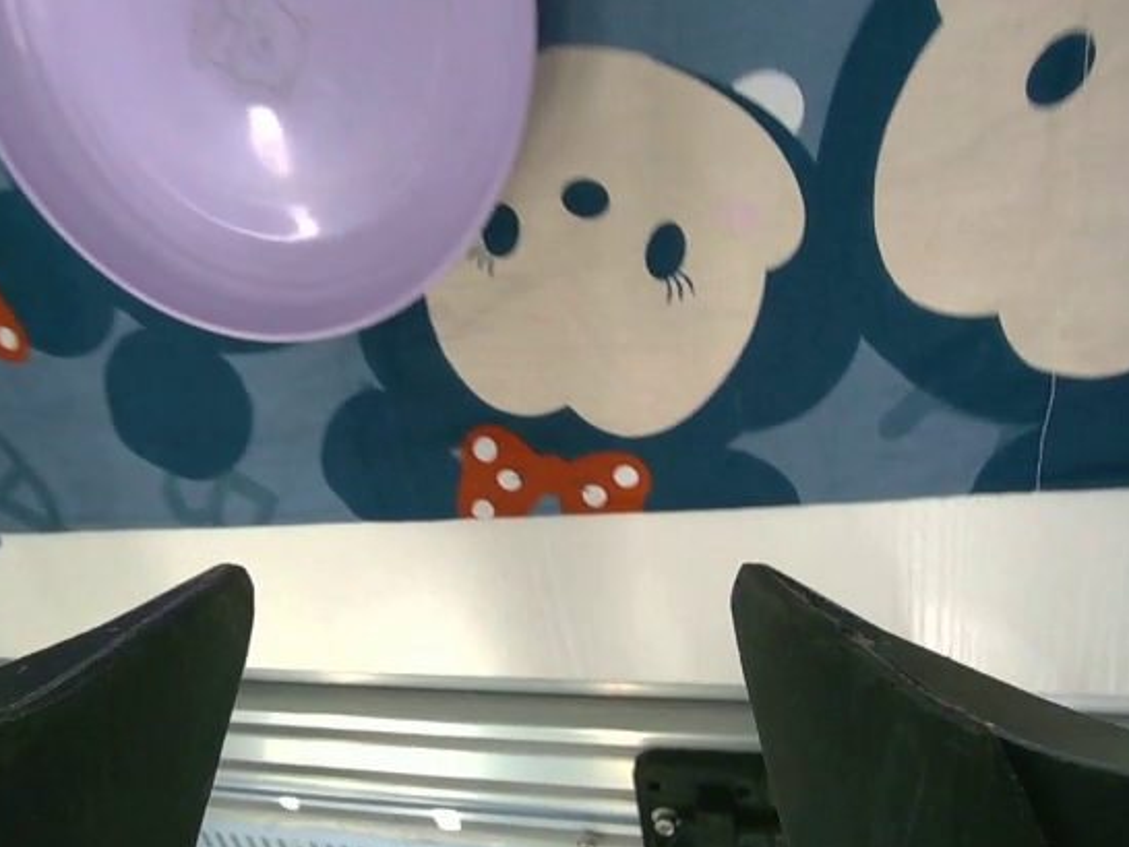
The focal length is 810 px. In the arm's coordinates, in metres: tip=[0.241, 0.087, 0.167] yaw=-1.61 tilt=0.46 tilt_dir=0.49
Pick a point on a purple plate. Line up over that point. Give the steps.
Purple plate: at (269, 143)
Where the gripper would land: (603, 322)
Offset right in the image ≈ -0.119 m
Offset up in the image ≈ 0.055 m
Image right, in the arm's axes = (cos(yaw), sin(yaw)) = (cos(-1.61), sin(-1.61)) = (-0.039, -0.999)
Image up, in the arm's axes = (-sin(yaw), cos(yaw)) = (0.999, -0.039)
Move = offset right × image right + offset up × image up = -0.119 × (-0.039, -0.999) + 0.055 × (0.999, -0.039) = (0.060, 0.117) m
Target = tip + move = (0.241, 0.087) + (0.060, 0.117) = (0.301, 0.204) m
Distance to move = √(0.060² + 0.117²) = 0.131 m
Lined up before the move (within 0.02 m)? 0.131 ≥ 0.02, so no
